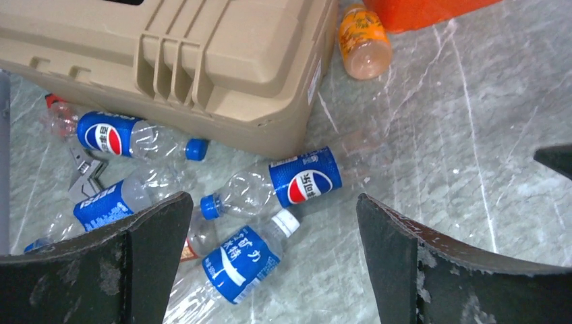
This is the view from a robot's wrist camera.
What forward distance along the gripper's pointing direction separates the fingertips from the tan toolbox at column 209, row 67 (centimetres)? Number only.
10.7

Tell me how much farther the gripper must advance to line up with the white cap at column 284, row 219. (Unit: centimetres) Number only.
8.6

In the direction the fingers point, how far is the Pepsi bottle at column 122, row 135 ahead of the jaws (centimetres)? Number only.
19.2

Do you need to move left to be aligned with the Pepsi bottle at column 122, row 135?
Yes.

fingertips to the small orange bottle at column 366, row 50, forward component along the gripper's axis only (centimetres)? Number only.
26.6

